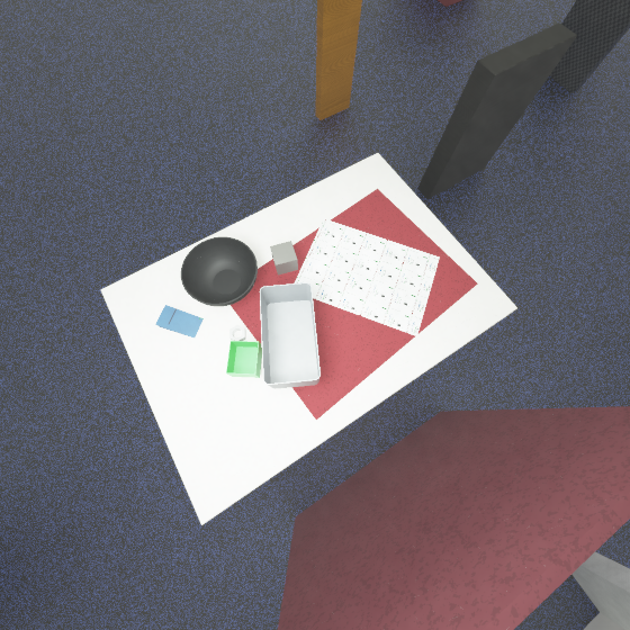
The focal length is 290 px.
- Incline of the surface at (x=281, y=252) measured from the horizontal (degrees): 0
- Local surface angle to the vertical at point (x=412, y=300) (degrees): 90
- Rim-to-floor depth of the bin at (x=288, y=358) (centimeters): 9
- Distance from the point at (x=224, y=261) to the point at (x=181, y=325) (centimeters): 17
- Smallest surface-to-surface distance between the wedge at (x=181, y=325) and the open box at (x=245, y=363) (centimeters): 9
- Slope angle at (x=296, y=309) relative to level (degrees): 0
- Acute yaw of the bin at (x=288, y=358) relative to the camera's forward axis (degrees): 7
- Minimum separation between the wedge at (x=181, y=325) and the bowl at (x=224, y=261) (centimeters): 4
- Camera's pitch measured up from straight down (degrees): 19
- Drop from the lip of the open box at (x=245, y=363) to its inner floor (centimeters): 5
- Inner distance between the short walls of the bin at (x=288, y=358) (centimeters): 19
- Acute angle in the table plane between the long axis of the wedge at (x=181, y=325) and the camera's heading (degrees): 74
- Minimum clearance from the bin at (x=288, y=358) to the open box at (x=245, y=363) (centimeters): 1
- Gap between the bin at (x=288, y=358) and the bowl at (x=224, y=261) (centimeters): 3
